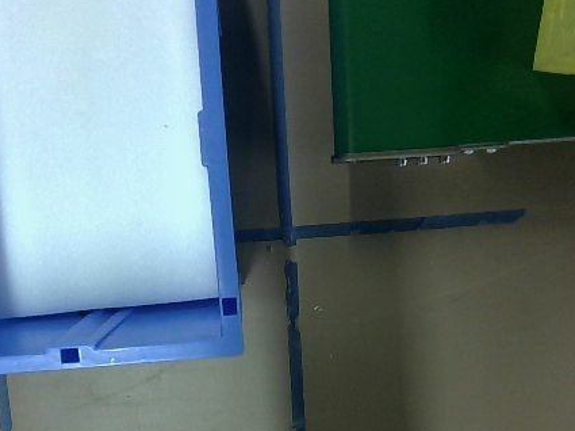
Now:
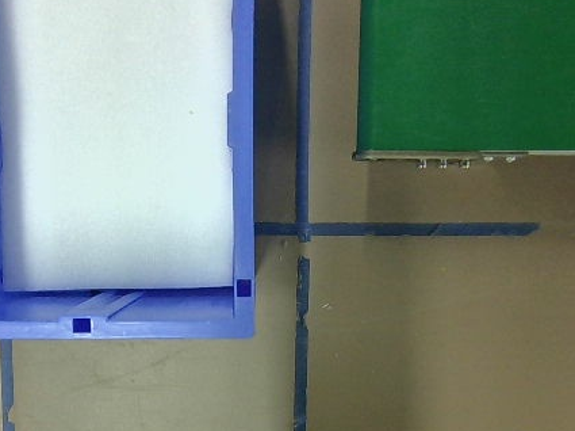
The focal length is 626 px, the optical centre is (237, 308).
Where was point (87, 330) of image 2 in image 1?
[75, 359]
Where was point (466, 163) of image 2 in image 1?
[446, 158]
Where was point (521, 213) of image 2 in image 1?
[506, 201]
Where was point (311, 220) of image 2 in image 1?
[296, 223]
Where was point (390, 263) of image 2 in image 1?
[377, 261]
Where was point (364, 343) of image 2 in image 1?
[357, 343]
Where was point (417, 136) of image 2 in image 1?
[395, 135]
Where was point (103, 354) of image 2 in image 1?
[97, 373]
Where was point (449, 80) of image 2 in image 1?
[424, 76]
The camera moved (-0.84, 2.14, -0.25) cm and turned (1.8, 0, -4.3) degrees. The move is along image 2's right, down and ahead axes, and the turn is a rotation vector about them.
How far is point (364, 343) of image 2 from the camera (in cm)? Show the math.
In image 1: (357, 343)
Lens distortion: small
With the camera's turn undone = (357, 343) rotated by (-1.8, 0, 4.3) degrees = (354, 372)
Disparity in y = 372 - 343 = 29 px
Pixels from centre = 372 - 308 = 64 px
Depth = (focal length · move down - pixels from centre · move ahead) / disparity = (626 · 2.14 - 64 · (-0.25)) / 29 = (1339.64 - (-16)) / 29 = 1355.64 / 29 = 46.7 cm
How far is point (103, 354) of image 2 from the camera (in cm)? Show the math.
In image 1: (97, 373)
Lens distortion: small
With the camera's turn undone = (97, 373) rotated by (-1.8, 0, 4.3) degrees = (91, 382)
Disparity in y = 382 - 354 = 28 px
Pixels from centre = 382 - 308 = 74 px
Depth = (focal length · move down - pixels from centre · move ahead) / disparity = (626 · 2.14 - 74 · (-0.25)) / 28 = (1339.64 - (-18.5)) / 28 = 1358.14 / 28 = 48.5 cm
